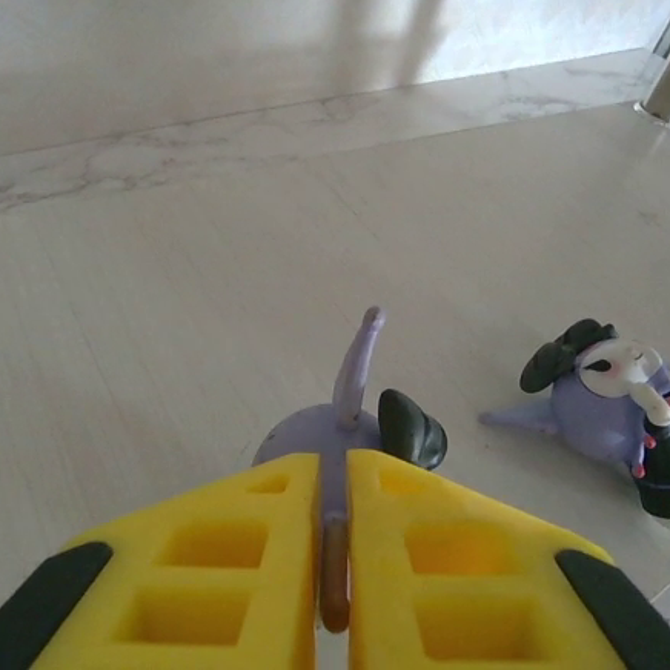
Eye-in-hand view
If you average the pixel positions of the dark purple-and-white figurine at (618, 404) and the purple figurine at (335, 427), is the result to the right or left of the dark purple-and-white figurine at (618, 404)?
Left
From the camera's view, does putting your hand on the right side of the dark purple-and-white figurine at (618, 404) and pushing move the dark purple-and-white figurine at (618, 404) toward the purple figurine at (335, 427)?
Yes
